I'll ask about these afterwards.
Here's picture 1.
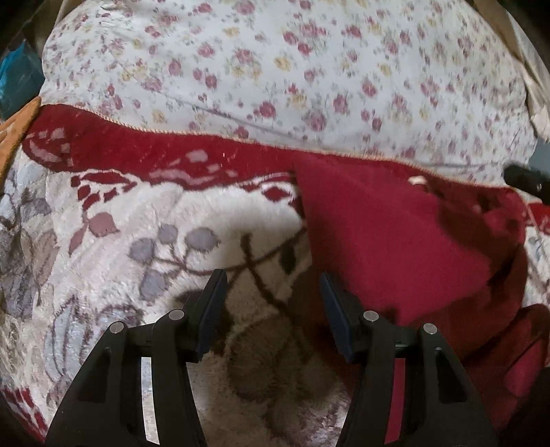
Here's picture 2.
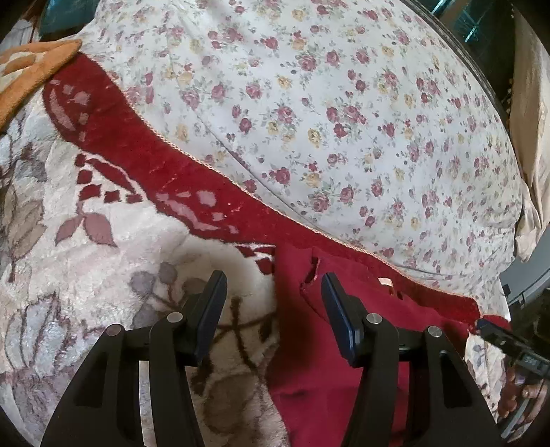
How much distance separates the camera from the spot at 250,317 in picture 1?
12.7 cm
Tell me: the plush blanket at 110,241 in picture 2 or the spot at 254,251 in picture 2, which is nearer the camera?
the plush blanket at 110,241 in picture 2
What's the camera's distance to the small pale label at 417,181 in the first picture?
25.0 cm
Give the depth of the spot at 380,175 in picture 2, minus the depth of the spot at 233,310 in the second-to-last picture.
21.4 cm
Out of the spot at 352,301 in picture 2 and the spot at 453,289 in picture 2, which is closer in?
the spot at 352,301 in picture 2
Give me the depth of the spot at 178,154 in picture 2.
29.7 cm
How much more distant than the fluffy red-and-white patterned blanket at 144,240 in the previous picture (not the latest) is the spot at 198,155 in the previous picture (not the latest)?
9.2 cm
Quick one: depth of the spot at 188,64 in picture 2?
26.1 cm
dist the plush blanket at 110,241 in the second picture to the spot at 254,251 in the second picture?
15.8 cm
